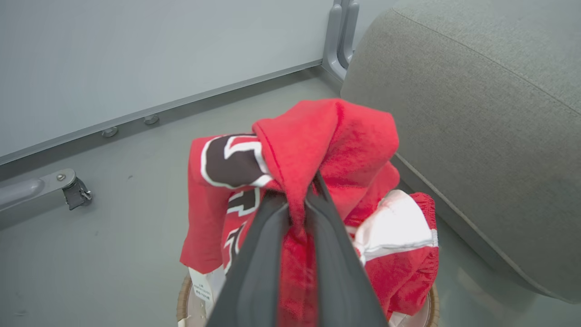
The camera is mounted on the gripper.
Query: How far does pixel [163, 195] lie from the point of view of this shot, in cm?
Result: 48.3 centimeters.
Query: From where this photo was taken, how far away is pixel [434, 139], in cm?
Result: 36.1 centimeters.
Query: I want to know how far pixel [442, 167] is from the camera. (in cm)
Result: 36.8 centimeters.
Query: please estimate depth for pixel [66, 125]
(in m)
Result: 0.455 meters.
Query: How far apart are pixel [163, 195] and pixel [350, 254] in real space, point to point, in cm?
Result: 51.7 centimeters.
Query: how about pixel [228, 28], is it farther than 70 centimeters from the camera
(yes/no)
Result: No.
